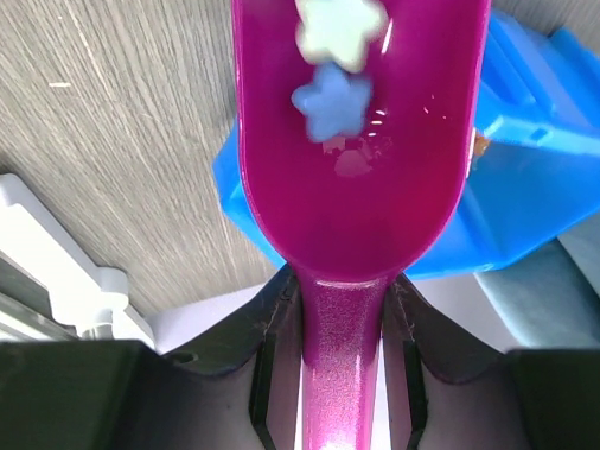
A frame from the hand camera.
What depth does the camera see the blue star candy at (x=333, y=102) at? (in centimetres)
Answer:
11.4 centimetres
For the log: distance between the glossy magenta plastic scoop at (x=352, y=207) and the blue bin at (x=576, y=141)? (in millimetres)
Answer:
132 millimetres
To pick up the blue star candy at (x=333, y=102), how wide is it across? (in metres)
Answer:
0.018 metres
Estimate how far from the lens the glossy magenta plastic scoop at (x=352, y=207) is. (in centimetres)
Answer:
12.2 centimetres
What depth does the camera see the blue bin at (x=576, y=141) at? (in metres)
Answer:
0.204 metres
